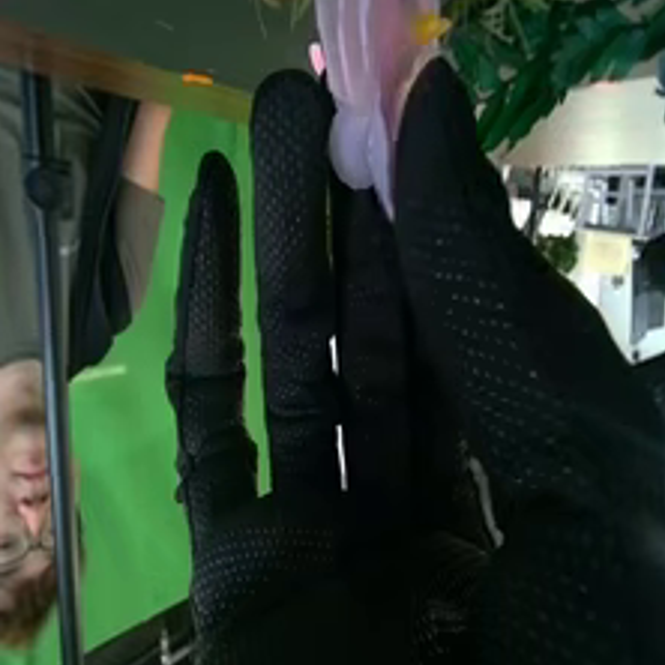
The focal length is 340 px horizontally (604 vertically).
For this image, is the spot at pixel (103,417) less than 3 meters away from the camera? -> yep
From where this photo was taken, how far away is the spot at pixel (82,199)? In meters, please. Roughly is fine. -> 0.62 meters
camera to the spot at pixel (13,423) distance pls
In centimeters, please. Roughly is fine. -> 61 centimeters
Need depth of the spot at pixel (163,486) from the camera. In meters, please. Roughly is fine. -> 1.30 meters
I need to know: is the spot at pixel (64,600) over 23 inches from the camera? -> nope
